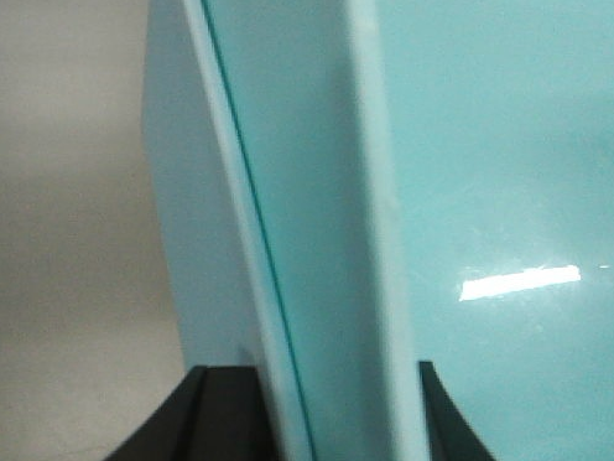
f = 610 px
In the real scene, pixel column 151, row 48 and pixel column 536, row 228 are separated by 130mm, point to point.
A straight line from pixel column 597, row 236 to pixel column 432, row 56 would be 87mm long.
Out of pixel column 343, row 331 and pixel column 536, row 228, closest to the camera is pixel column 343, row 331.
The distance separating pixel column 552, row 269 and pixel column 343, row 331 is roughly 130mm.
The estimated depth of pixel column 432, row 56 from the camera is 179mm.
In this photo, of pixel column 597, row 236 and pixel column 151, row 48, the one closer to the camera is pixel column 151, row 48.
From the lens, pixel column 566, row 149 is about 209mm away.
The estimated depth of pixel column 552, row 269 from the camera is 192mm.
